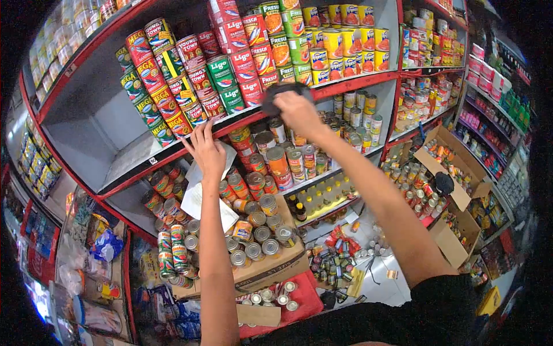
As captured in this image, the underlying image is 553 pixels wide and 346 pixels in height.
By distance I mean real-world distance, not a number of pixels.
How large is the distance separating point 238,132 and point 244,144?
0.05 m

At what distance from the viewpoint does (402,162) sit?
3.476 feet

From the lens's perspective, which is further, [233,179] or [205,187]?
[233,179]

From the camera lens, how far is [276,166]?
0.63m

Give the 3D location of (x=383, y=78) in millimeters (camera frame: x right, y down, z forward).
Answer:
(382, -327, 470)

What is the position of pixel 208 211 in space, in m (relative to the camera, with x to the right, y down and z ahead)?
(-0.144, 0.087, 0.361)

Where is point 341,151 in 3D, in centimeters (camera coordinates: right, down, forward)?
(14.2, -4.3, 35.2)

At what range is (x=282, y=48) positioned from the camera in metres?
0.36

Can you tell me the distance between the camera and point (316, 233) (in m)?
1.38

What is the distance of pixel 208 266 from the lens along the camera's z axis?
0.29 m

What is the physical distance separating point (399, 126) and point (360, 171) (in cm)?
73.9

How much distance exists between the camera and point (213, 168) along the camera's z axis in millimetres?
392

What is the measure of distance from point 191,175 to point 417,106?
3.990 feet

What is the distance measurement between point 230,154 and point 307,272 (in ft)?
2.33

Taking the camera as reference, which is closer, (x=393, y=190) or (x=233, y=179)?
(x=393, y=190)

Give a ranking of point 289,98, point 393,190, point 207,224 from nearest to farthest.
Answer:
point 393,190, point 207,224, point 289,98

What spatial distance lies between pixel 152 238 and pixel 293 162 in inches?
30.77

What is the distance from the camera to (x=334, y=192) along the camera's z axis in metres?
1.03

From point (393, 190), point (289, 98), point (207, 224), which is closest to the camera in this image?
point (393, 190)

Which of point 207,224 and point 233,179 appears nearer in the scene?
point 207,224

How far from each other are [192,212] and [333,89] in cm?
62.3

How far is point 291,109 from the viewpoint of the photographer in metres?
0.37

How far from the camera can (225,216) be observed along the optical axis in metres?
0.53
